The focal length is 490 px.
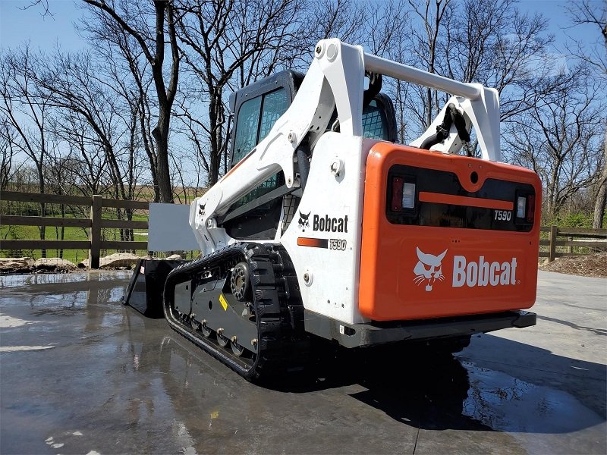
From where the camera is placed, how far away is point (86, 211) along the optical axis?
20.3m

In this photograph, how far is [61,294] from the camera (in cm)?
747

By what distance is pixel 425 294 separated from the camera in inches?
127

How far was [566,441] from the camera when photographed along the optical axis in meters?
3.05

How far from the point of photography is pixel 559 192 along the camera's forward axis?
3070cm

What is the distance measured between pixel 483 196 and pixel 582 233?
54.9 ft

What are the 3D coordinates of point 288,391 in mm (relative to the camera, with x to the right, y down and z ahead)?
(-113, 1251, 3713)

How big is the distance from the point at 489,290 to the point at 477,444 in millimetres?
1092

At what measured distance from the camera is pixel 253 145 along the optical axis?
4.97m

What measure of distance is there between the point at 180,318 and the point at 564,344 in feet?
14.5

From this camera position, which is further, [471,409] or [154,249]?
[154,249]

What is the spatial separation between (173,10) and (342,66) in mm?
12573

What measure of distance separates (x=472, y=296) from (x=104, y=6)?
1214 centimetres

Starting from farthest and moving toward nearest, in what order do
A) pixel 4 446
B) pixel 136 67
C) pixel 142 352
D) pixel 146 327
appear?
pixel 136 67 → pixel 146 327 → pixel 142 352 → pixel 4 446

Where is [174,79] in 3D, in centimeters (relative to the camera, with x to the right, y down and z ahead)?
(-376, -431, 1418)

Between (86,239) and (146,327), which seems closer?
(146,327)

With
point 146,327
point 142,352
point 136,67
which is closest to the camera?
point 142,352

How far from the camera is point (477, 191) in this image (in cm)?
351

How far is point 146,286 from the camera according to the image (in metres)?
6.25

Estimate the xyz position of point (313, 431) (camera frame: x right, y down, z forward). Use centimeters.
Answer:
(6, 126, 301)

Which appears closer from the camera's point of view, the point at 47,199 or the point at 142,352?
the point at 142,352

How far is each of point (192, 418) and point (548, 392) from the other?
283 cm

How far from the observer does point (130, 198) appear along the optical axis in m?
22.9
